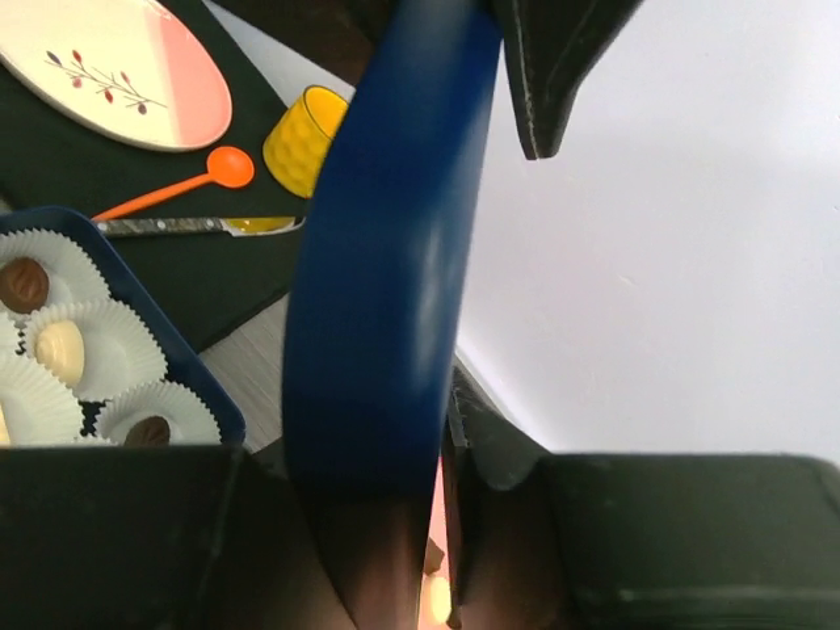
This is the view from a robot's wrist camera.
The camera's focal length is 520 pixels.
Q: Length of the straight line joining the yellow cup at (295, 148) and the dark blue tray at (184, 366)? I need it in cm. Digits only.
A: 26.9
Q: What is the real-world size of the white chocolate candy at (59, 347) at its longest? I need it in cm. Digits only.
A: 3.2
